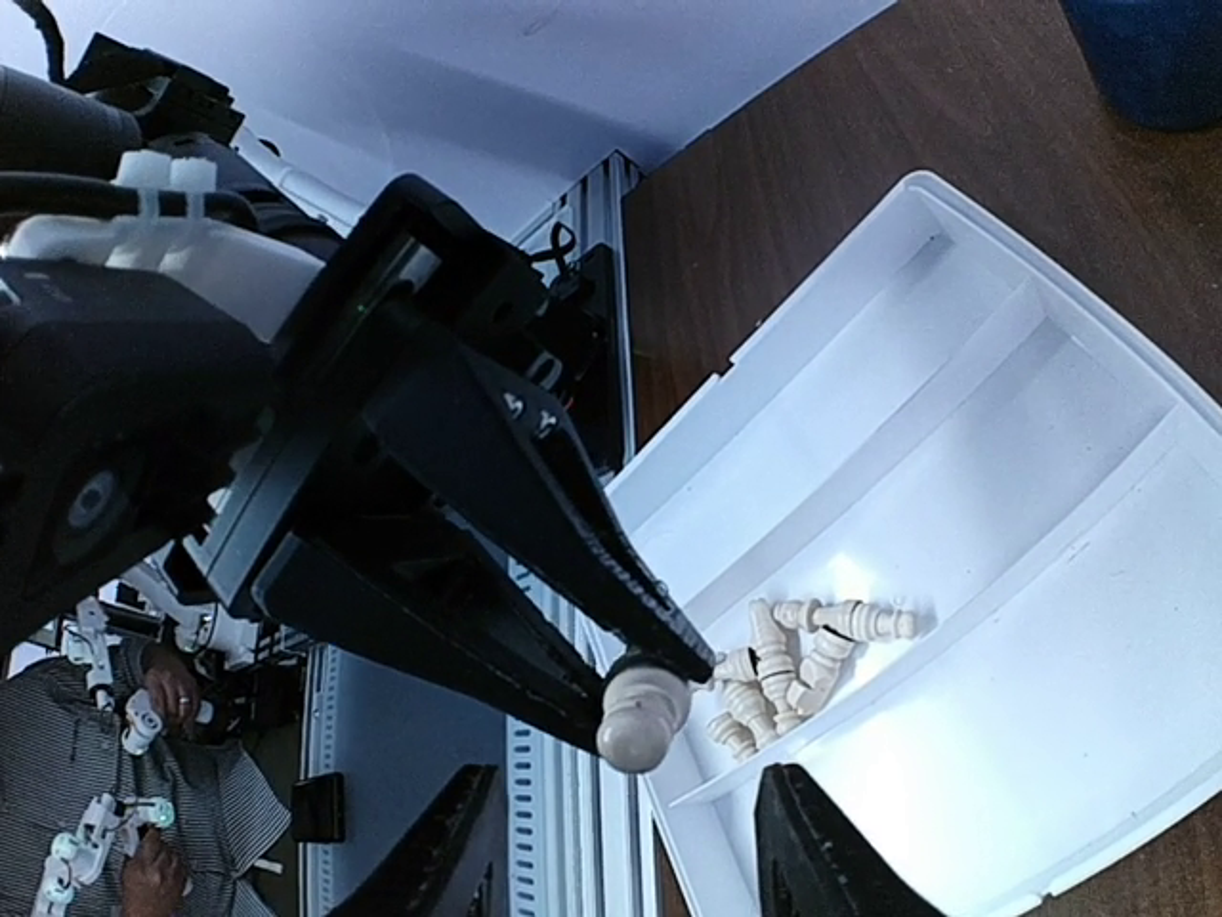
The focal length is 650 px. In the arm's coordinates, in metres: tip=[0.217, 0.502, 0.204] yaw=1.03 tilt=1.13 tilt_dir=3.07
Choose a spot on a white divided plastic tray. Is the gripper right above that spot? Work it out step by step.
White divided plastic tray: at (944, 434)
Where the gripper would land: (962, 761)
Offset right in the image ≈ 0.020 m (measured parallel to the ground, though from here the point appears left of the landing spot)
Offset up in the image ≈ 0.134 m
Image right, in the arm's axes = (cos(yaw), sin(yaw)) = (cos(1.03), sin(1.03)) = (0.515, 0.857)
Image up, in the arm's axes = (-sin(yaw), cos(yaw)) = (-0.857, 0.515)
Move = offset right * image right + offset up * image up = 0.020 * (0.515, 0.857) + 0.134 * (-0.857, 0.515) = (-0.105, 0.086) m
Goal = tip + move = (0.217, 0.502) + (-0.105, 0.086) = (0.112, 0.588) m
Distance to move = sqrt((-0.105)^2 + 0.086^2) = 0.136 m
Lined up (within 0.02 m)? 0.136 >= 0.02, so no
